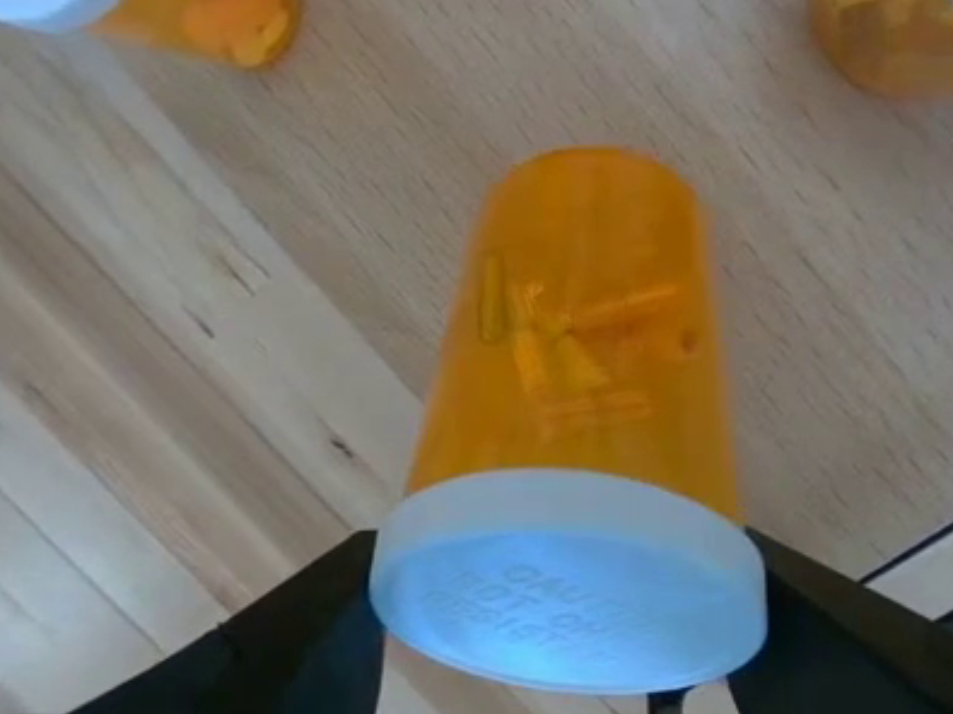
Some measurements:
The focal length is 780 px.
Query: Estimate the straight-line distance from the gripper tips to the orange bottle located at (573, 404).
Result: 3.1 cm.
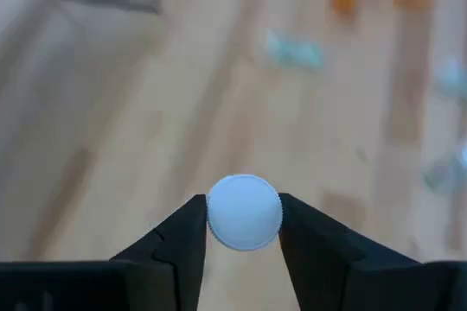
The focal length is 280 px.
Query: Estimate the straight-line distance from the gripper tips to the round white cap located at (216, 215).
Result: 1.8 cm.
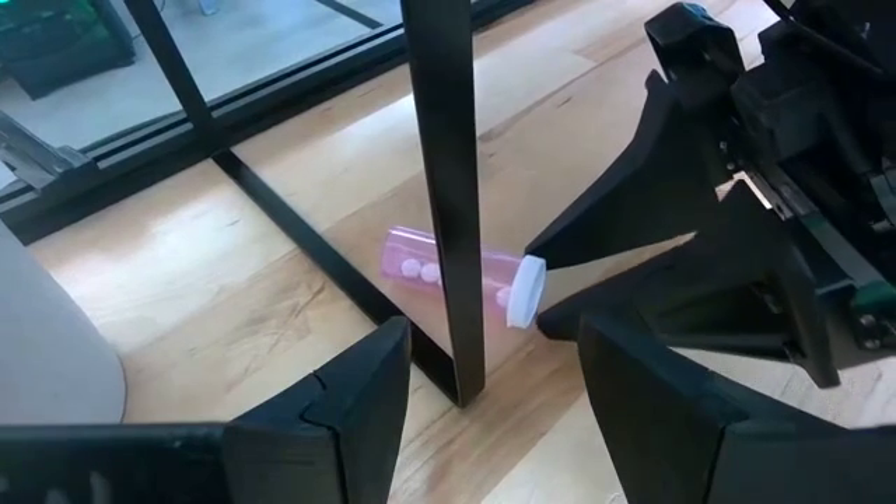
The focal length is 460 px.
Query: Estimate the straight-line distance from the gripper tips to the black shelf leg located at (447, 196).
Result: 4.9 cm.
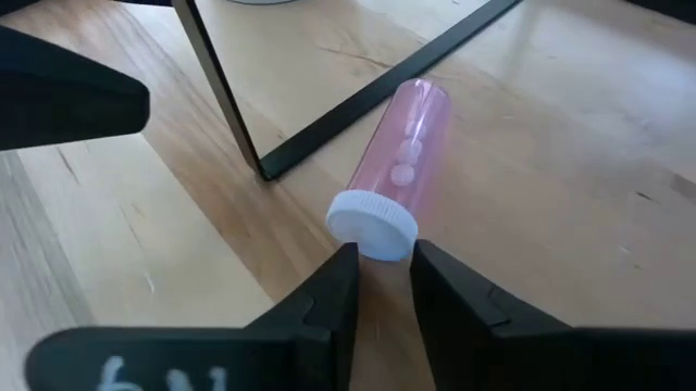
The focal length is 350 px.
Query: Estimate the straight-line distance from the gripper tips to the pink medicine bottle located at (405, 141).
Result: 3.6 cm.
